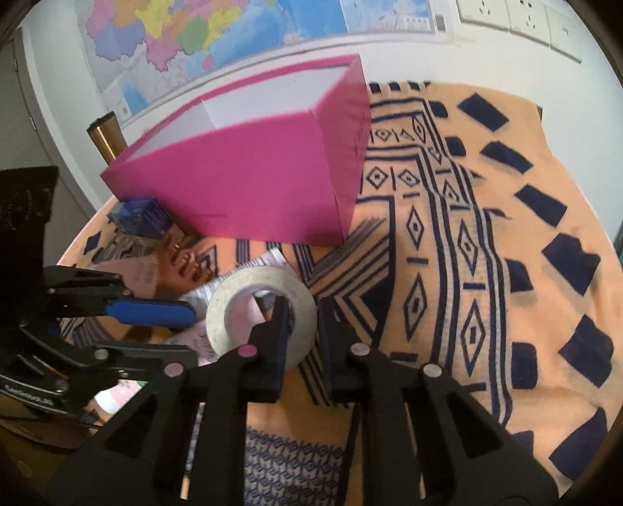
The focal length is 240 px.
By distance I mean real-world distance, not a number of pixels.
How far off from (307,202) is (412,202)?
9.9cm

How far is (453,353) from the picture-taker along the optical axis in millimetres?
103

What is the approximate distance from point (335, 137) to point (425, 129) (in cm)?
20.1

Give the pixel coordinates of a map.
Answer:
(233, 35)

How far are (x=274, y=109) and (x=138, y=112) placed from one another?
48.3 centimetres

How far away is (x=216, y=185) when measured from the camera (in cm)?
16.6

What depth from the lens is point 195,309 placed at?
0.492 ft

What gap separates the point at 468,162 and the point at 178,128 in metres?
0.42

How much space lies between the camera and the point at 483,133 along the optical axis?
0.710 ft

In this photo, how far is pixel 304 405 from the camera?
0.11 metres

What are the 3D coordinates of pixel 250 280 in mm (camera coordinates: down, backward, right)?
(19, -124, -27)

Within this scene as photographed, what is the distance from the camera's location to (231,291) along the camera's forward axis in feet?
0.40

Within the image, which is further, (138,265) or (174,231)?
(174,231)

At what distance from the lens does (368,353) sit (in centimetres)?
7.5

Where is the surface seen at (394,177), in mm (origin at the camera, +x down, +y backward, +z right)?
(-67, -219, 91)

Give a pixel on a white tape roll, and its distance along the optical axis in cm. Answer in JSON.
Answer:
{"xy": [261, 311], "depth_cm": 15.4}

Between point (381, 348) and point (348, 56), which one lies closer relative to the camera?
point (381, 348)

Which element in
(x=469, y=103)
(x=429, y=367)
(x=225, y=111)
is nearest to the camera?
(x=429, y=367)

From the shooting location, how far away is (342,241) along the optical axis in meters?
0.18
